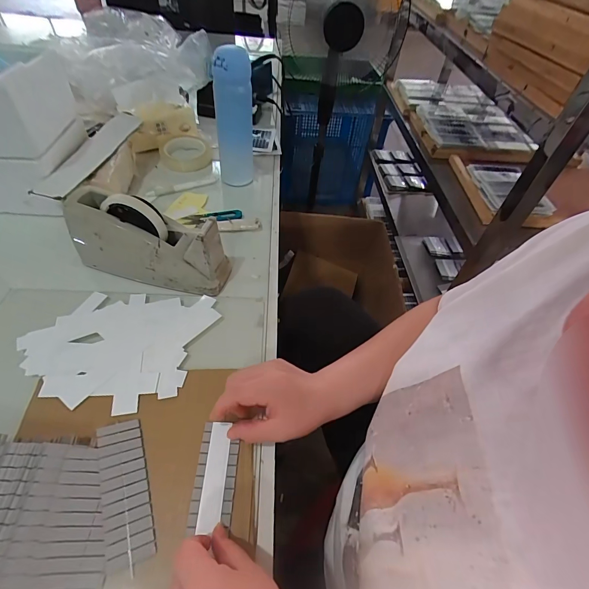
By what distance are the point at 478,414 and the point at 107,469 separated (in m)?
0.334

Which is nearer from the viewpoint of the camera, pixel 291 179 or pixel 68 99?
pixel 68 99

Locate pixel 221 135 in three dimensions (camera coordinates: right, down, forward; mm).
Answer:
(-140, -303, 652)

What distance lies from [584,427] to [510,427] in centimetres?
3.9

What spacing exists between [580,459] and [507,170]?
95.9cm

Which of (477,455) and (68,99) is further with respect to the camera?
(68,99)

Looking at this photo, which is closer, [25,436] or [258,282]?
[25,436]

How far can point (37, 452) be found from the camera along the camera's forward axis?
0.315 meters

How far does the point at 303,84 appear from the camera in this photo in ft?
4.999

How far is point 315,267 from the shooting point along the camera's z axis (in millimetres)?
1174

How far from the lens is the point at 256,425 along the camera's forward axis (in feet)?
1.143

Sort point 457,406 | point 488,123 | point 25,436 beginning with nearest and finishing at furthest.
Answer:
point 457,406 < point 25,436 < point 488,123

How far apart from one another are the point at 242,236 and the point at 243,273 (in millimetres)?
83

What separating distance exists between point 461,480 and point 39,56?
75.1 cm

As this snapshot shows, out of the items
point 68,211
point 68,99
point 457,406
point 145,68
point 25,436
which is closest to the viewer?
point 457,406

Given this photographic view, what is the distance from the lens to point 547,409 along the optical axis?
0.204 metres

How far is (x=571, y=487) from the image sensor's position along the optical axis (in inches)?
7.05

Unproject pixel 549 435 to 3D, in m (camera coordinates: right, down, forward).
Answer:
(0.148, 0.082, 0.198)

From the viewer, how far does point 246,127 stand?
0.673m

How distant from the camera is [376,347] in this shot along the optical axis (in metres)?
0.407

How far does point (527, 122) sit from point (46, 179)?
4.240ft

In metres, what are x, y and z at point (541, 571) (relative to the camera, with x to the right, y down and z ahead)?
(0.125, 0.140, 0.173)

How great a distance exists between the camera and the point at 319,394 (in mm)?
349
